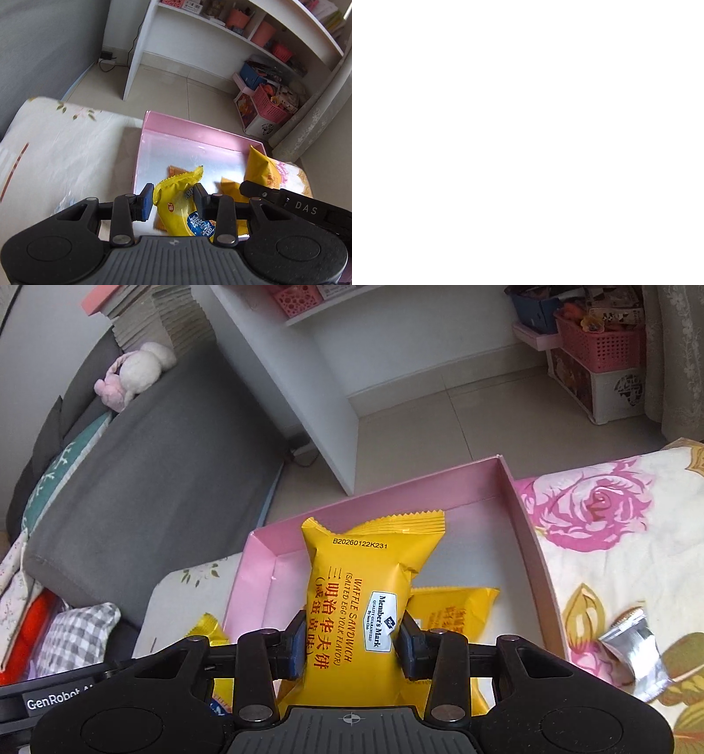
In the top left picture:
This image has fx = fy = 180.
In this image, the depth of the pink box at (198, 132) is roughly 0.33 meters.
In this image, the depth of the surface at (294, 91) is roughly 0.84 meters.
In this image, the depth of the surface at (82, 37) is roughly 0.55 meters.
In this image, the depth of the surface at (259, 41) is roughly 0.75 meters.
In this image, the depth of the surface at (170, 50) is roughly 1.00 meters.
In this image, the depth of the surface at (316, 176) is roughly 0.76 meters.
